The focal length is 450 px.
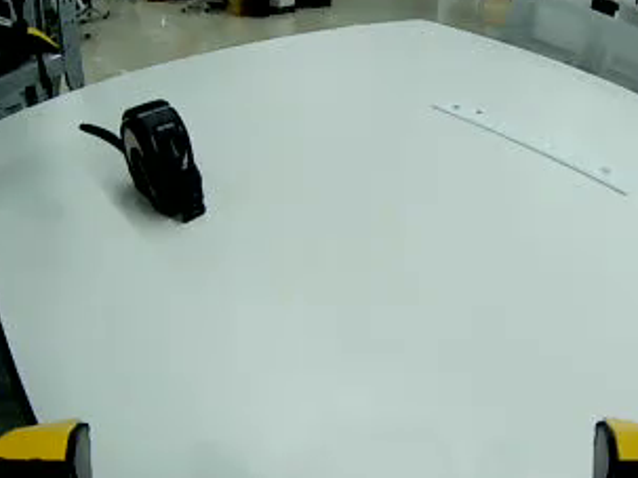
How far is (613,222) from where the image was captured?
0.395 m

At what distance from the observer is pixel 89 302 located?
0.293 metres

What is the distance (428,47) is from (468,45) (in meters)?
0.139

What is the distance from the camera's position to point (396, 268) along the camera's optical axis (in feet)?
1.098

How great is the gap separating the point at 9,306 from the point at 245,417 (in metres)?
0.207

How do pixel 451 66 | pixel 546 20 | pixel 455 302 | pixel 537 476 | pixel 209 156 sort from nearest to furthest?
pixel 537 476 < pixel 455 302 < pixel 209 156 < pixel 451 66 < pixel 546 20

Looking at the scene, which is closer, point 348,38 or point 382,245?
point 382,245

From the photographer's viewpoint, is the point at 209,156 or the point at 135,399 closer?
the point at 135,399

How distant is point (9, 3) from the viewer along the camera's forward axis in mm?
862

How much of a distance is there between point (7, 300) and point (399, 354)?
11.66 inches

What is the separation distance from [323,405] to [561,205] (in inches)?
12.99

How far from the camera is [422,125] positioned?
0.546 metres

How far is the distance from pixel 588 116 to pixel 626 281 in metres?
0.441

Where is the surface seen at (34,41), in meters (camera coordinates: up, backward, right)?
(0.195, -0.351, -0.292)

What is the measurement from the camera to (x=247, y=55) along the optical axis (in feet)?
2.517

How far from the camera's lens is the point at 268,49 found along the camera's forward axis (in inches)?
31.92

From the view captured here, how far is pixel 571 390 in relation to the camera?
9.59 inches

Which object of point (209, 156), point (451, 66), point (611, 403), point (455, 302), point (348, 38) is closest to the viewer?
point (611, 403)

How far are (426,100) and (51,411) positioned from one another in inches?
23.53

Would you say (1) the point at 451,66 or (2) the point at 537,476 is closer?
(2) the point at 537,476

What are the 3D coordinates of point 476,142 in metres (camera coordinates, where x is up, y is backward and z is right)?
(0.120, -0.520, 0.196)

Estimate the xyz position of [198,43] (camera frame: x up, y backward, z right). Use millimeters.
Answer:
(1668, -3469, -1051)

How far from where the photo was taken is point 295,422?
0.232m
